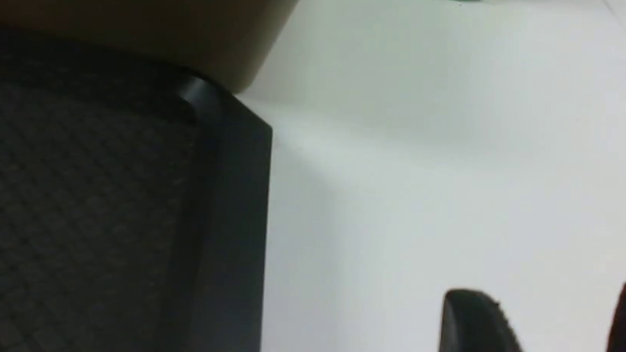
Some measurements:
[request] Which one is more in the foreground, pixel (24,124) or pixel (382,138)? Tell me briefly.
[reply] Should be pixel (24,124).
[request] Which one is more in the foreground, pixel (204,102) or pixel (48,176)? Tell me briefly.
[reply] Should be pixel (48,176).
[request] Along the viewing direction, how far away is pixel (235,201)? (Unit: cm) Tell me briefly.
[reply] Around 32.1 centimetres.
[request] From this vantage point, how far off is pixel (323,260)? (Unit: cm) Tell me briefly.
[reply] Maybe 33.7 centimetres.
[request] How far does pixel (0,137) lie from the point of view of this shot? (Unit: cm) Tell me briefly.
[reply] 33.7 centimetres or so.
